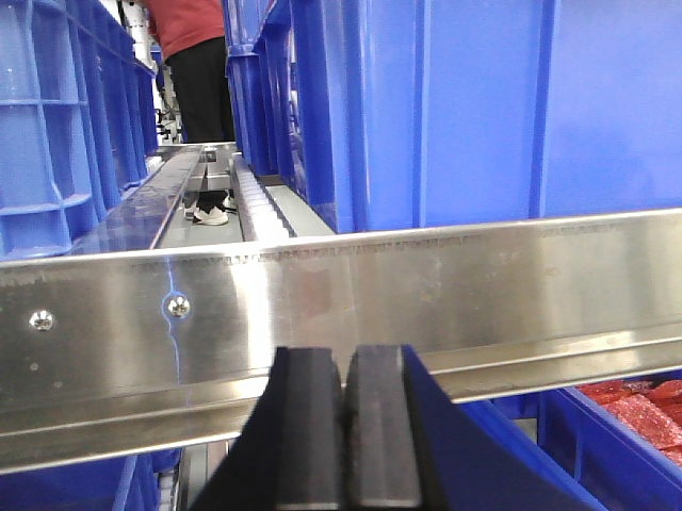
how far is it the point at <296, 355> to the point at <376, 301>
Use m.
0.170 m.

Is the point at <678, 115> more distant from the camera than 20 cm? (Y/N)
Y.

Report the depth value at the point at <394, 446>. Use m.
0.082 m.

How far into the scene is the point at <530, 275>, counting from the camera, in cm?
29.1 cm.

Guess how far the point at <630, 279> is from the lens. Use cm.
30.6 cm.

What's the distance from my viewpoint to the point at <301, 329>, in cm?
26.4 cm.

